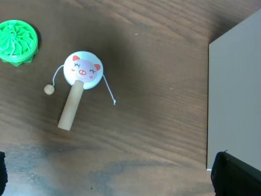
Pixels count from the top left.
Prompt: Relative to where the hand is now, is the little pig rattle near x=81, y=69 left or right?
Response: Left

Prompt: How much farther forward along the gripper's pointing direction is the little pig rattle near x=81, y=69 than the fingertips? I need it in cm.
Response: About 18.1 cm

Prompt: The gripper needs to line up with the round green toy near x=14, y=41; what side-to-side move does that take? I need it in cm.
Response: 10.4 cm left

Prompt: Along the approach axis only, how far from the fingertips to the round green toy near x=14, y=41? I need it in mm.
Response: About 173 mm

